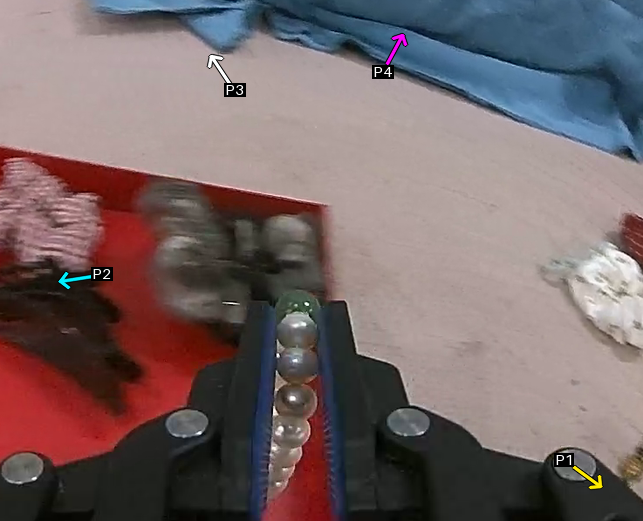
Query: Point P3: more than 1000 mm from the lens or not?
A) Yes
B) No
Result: B) No
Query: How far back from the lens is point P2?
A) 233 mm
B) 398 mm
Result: A) 233 mm
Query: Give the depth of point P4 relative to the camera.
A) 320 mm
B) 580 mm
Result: B) 580 mm
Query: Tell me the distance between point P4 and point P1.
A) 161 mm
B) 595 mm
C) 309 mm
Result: B) 595 mm
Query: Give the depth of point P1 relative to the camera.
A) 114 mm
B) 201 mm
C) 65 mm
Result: C) 65 mm
